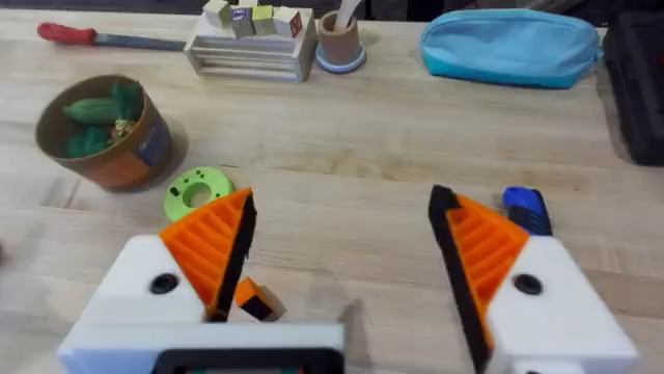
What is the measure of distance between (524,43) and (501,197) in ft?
0.712

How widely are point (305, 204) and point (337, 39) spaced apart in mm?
248

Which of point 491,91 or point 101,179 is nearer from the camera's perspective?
point 101,179

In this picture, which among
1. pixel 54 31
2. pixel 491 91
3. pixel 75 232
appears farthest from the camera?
pixel 54 31

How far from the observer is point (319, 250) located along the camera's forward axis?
1.515ft

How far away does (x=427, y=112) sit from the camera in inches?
21.69

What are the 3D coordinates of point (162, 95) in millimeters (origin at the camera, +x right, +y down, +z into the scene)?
(-282, -140, 613)

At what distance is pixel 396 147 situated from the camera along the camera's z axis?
1.725 feet

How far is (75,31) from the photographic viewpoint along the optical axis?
0.671m

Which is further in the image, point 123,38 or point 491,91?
point 123,38

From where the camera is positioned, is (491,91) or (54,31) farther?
(54,31)

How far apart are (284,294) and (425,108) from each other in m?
0.325

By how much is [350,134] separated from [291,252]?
189 mm

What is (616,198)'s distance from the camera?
1.518 feet

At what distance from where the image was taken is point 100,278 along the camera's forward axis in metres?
0.467

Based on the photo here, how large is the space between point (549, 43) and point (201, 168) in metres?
0.494

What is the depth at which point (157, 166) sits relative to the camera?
1.700 ft

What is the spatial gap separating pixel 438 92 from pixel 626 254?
310 millimetres

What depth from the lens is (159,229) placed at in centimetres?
49.5

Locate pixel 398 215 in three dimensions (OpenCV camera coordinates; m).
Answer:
(0.078, 0.043, 0.476)

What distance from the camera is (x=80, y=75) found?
0.652 metres

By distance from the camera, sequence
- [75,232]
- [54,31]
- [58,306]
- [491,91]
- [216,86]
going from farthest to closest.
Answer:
[54,31] > [216,86] > [491,91] > [75,232] > [58,306]

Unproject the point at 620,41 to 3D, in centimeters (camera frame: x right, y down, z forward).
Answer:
(39.2, -19.4, 52.2)
